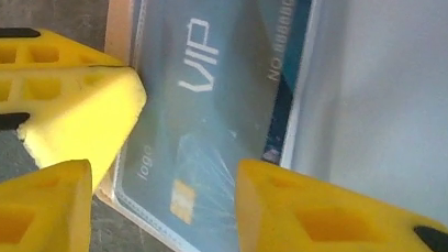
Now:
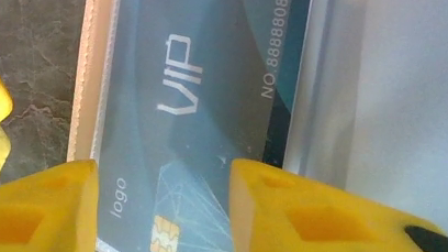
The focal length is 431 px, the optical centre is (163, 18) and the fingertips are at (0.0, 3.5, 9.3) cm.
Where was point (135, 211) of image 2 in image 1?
[159, 175]
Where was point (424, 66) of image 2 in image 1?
[402, 48]
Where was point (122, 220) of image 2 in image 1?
[147, 182]
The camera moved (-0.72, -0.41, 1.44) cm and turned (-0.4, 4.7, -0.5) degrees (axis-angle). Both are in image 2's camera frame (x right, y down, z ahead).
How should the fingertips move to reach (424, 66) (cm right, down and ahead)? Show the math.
In image 1: (402, 48)
Lens distortion: small
Corrected for the turn = (402, 48) rotated by (0.4, -4.7, 0.5) degrees = (357, 46)
Shift in x = 357 - 424 = -67 px
Pixels from centre = 357 - 163 = 194 px
Depth = (focal length * move right - pixels from centre * move ahead) / shift = (431 * (-0.72) - 194 * 1.44) / (-67) = (-310.32 - 279.36) / (-67) = -589.68 / (-67) = 8.8 cm
Right of the camera = (x - centre x) * depth / focal length = (424 - 163) * 8.8 / 431 = 5.3 cm
Down from the camera = (y - centre y) * depth / focal length = (66 - 18) * 8.8 / 431 = 1.0 cm
From the fingertips = (right, down, depth) - fingertips = (5.3, 1.0, 8.8) - (0.0, 3.5, 9.3) = (5.3, -2.5, -0.5) cm
Would closing now pinch that exact spot? no
